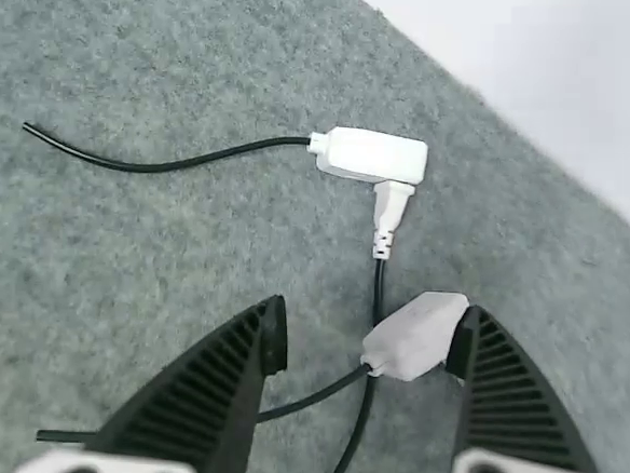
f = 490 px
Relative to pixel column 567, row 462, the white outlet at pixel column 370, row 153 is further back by 6.0 inches.
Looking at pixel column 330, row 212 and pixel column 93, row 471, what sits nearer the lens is pixel column 93, row 471.
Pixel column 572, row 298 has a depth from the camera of 10.9 inches.
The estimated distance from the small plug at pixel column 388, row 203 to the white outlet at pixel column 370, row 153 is 1.0 inches.
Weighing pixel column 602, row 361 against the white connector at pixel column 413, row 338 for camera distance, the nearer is the white connector at pixel column 413, row 338.
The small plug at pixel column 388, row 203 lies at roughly 9.3 inches from the camera.
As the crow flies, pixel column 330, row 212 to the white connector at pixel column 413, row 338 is 3.0 inches.
